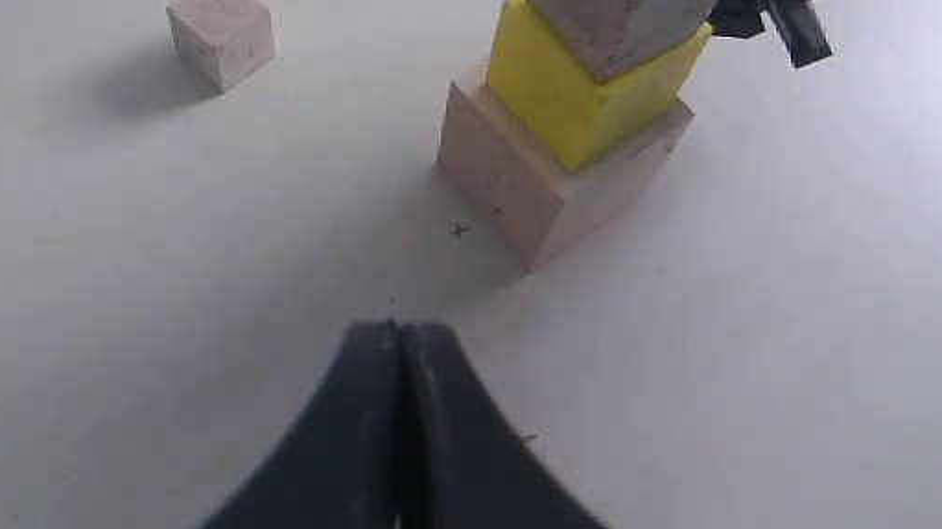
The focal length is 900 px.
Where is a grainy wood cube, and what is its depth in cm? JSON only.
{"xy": [223, 34], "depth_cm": 47.0}
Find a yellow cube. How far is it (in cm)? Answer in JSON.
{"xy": [579, 115], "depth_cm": 36.2}
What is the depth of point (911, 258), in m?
0.475
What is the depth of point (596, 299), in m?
0.452
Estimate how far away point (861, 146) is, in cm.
51.0
